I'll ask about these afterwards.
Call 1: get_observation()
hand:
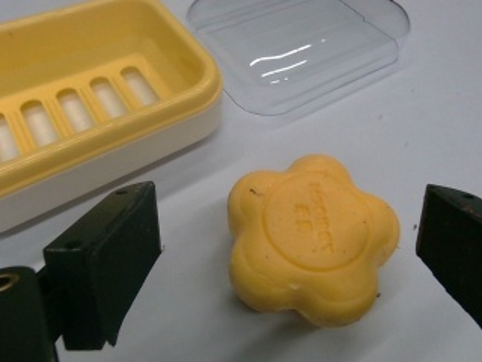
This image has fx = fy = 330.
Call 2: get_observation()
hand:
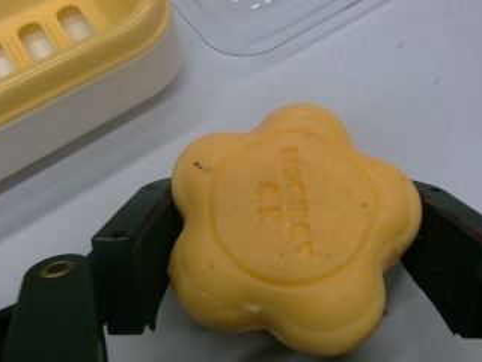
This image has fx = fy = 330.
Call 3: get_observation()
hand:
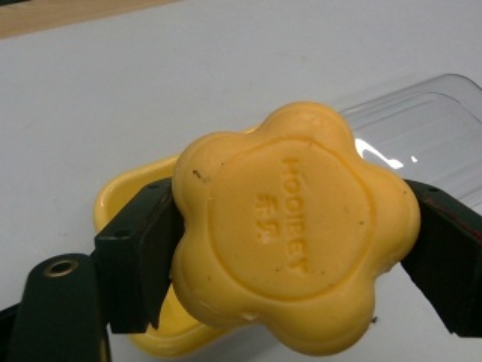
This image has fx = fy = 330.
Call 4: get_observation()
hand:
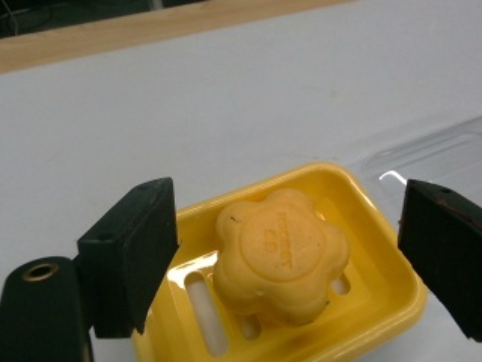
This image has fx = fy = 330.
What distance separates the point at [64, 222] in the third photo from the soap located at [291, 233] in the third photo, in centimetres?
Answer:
Approximately 17.6 cm.
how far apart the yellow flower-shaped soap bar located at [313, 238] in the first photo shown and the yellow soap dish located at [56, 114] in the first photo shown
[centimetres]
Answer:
Approximately 14.1 cm.
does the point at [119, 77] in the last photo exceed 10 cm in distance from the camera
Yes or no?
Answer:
Yes.
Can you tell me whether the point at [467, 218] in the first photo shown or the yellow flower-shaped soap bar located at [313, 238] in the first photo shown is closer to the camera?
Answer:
The point at [467, 218] in the first photo shown.
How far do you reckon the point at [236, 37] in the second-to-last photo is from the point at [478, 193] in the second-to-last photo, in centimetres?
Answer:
Approximately 23.0 cm.
